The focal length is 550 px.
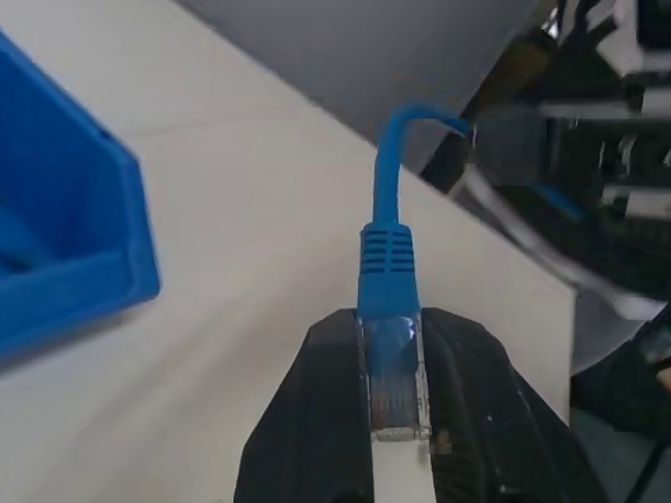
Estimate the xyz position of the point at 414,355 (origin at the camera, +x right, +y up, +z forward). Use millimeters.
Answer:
(13, -17, 88)

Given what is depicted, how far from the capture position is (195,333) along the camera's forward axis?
0.941 ft

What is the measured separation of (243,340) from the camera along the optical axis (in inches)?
11.88

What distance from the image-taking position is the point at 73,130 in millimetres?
249

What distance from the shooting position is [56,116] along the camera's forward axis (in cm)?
25.4

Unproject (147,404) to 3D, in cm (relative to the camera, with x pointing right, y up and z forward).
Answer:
(-8.3, -6.8, 24.1)

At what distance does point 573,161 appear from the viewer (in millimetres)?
185

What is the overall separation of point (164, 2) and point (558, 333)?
23.45 inches

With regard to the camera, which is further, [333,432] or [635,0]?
[635,0]

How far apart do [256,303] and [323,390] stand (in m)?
0.263

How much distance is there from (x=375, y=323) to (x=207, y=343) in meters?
0.210

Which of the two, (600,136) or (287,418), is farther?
(600,136)

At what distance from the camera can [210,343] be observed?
11.30 inches

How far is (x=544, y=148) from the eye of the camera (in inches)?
7.27

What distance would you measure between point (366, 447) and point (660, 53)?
0.189m

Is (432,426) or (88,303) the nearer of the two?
(432,426)

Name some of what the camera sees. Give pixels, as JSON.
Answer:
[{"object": "cable", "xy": [382, 206]}]

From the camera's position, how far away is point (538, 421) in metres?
0.065
